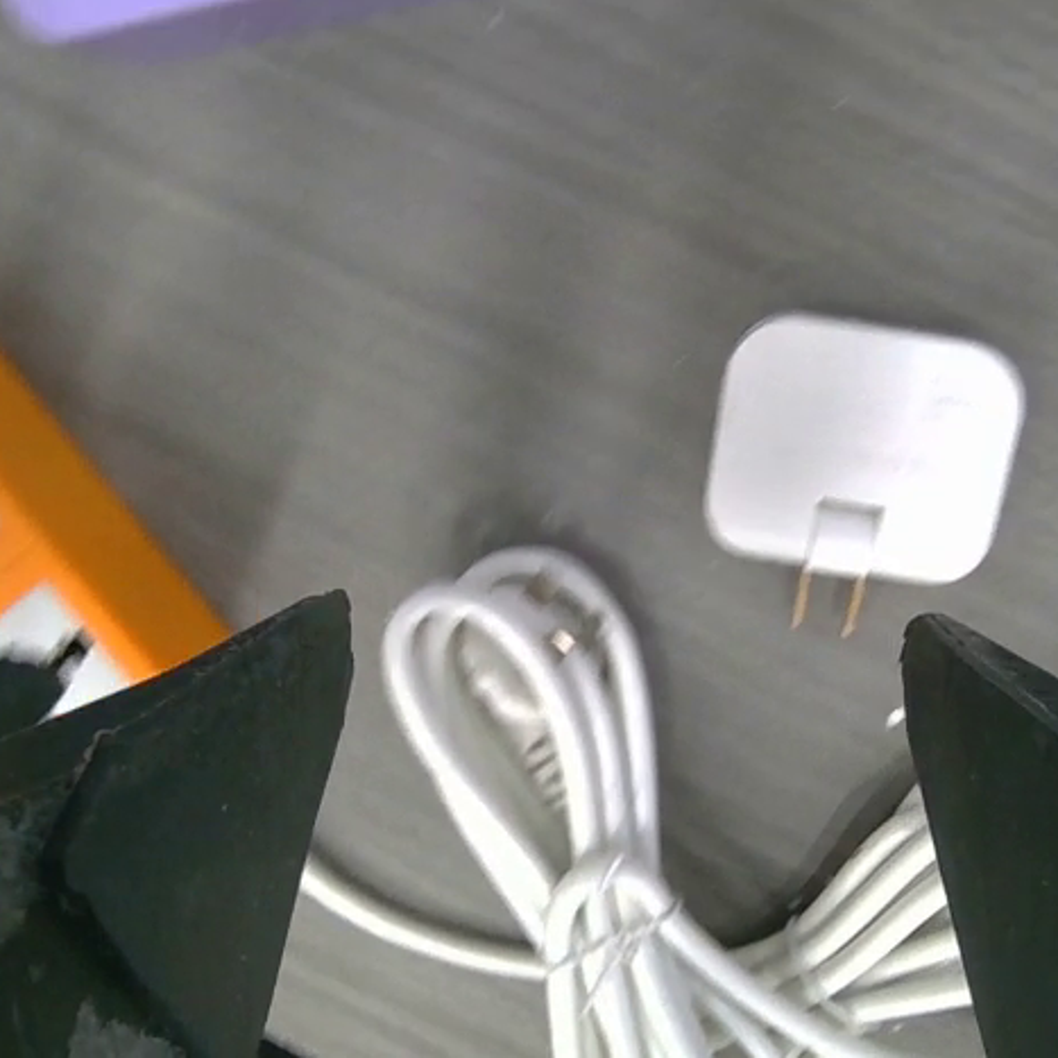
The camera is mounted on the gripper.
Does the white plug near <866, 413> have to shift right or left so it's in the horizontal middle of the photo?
left
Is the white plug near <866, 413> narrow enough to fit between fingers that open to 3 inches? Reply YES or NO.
YES
